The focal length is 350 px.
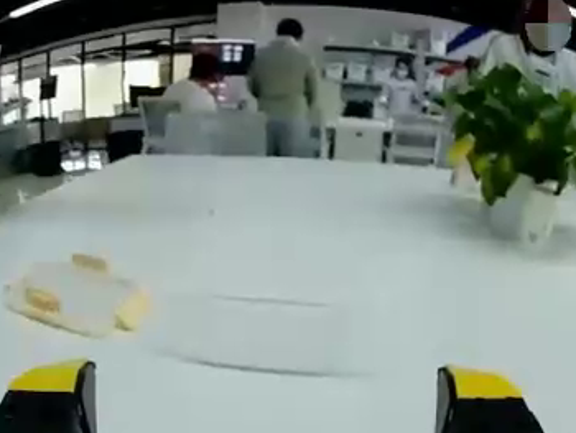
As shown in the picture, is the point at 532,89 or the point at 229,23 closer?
the point at 532,89

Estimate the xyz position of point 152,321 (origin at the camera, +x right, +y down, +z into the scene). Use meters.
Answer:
(-0.140, 0.111, 0.333)

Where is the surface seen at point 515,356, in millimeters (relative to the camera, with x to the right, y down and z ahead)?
(240, 143, 284)

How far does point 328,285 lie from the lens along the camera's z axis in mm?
423

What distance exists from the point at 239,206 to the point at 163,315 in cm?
37.7

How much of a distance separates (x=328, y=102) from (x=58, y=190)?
2600mm

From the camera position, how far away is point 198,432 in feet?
0.699

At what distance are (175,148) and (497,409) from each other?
5.272ft

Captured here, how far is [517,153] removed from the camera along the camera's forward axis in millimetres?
501

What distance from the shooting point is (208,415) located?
0.229 meters

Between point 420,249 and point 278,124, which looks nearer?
point 420,249

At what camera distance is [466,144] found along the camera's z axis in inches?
22.13

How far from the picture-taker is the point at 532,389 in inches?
9.35

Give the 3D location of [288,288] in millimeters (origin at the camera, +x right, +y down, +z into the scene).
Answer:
(2, 87, 415)

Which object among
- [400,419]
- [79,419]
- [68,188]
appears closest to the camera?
[79,419]

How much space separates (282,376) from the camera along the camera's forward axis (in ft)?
0.910

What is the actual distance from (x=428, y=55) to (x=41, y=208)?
593.0cm

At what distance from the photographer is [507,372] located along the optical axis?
265mm

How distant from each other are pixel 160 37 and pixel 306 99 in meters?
3.880

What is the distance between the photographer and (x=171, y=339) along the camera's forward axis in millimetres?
310

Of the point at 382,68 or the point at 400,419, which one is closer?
the point at 400,419

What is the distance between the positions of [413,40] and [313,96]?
3669 mm

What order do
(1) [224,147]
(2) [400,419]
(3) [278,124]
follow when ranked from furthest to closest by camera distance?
1. (3) [278,124]
2. (1) [224,147]
3. (2) [400,419]
